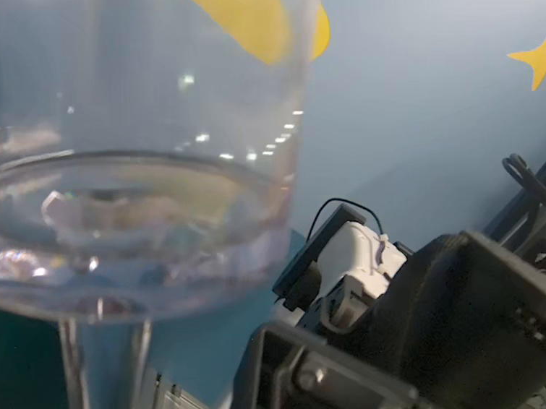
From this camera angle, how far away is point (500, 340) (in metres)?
0.23

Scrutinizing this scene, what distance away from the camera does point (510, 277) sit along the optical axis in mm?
231

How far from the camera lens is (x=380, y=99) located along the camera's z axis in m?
0.74

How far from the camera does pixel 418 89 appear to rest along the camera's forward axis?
74.3 centimetres

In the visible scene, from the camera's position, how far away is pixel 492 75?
75.1cm

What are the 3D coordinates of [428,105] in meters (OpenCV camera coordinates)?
(0.183, -0.119, 0.751)

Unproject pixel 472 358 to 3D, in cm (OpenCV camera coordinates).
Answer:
(7.2, 5.7, 23.1)

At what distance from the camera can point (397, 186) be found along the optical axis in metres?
0.78

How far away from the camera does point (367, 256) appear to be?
487 mm

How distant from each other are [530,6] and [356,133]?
8.85 inches

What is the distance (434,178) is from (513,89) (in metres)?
0.13

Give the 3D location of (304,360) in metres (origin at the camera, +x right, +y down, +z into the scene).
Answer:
(0.008, 0.044, 0.160)

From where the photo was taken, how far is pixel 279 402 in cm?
15.1

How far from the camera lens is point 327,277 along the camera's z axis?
1.584ft
